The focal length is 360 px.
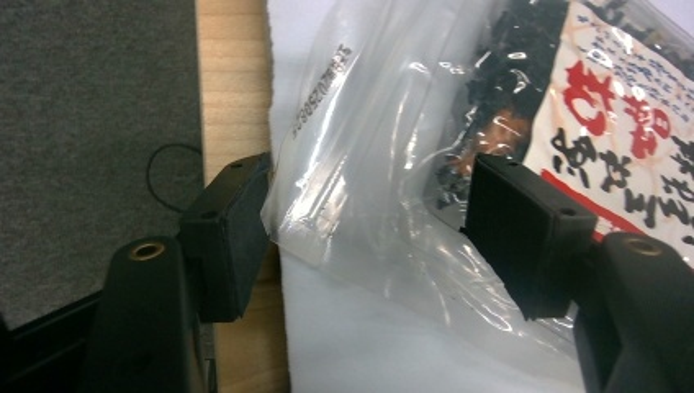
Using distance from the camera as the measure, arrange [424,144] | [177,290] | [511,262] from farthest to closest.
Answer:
[424,144]
[511,262]
[177,290]

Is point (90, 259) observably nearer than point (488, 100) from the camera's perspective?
No

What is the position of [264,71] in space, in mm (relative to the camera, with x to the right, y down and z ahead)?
(-29, -45, 127)

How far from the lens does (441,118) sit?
0.113m

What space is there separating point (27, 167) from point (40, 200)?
6.9 centimetres

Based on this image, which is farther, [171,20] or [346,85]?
[171,20]

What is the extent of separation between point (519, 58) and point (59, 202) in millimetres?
826

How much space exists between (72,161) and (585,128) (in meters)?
0.849

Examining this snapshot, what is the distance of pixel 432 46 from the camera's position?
12.1cm

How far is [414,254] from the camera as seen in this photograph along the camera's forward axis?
104 millimetres

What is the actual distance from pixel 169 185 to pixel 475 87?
0.739 metres

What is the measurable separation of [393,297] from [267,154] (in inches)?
2.17

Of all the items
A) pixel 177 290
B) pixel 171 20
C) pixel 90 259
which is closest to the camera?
pixel 177 290

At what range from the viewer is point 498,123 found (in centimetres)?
11.6

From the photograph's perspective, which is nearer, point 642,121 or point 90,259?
point 642,121

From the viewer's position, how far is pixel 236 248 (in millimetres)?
77

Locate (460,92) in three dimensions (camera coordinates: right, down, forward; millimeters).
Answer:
(38, -34, 117)

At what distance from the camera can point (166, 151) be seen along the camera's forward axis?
0.745m

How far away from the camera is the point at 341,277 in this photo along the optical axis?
0.103 metres

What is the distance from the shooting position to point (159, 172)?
2.407 ft

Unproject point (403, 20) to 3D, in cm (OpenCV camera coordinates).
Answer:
(2.0, -6.1, 12.3)

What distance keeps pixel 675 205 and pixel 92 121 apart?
88.4 centimetres

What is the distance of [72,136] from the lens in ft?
2.314
